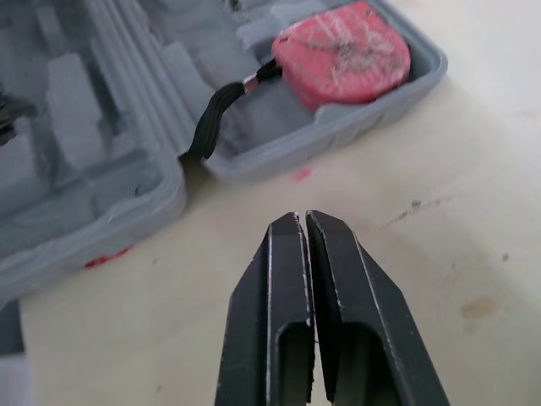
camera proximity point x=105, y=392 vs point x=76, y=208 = point x=105, y=392
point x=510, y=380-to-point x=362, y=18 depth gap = 5.6 cm
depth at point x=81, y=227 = 12.2 cm
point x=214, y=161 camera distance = 12.2 cm
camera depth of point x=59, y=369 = 10.8 cm
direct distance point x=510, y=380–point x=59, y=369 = 14.7 cm
